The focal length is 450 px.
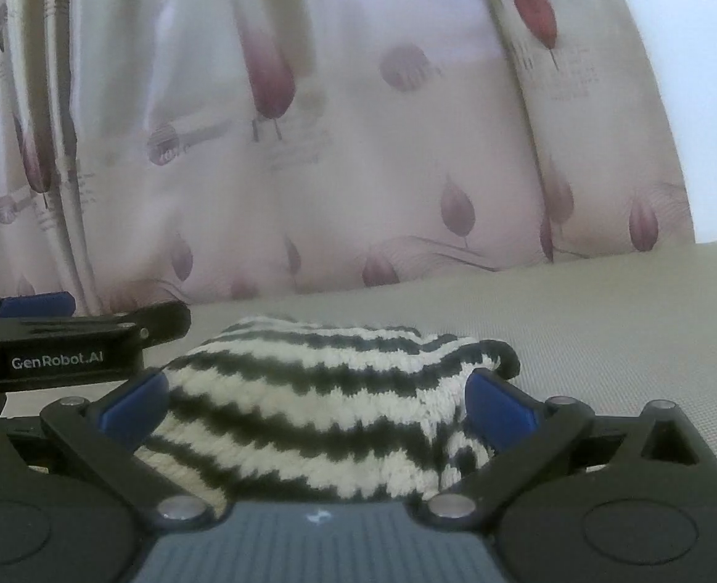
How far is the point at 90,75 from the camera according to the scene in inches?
28.46

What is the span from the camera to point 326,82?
669 mm

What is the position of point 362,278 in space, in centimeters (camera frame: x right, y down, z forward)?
(0.6, -2.2, 78.1)

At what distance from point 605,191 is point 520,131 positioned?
0.535ft

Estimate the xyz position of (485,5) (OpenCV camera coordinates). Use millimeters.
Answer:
(208, -432, 592)

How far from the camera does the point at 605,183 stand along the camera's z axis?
61.9cm

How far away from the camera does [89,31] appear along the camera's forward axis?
695 millimetres

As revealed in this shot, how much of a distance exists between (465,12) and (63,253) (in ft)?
3.010

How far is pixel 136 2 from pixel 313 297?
696 millimetres

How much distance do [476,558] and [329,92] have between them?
28.17 inches

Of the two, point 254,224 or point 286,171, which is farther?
point 254,224

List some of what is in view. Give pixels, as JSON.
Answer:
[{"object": "garment", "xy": [317, 406]}]

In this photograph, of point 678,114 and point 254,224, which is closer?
point 678,114

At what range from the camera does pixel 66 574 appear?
39mm

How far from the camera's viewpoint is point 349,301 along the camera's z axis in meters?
0.720

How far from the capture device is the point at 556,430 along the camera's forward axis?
0.078m

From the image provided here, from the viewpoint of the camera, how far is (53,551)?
0.137 ft

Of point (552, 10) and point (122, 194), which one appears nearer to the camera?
point (552, 10)
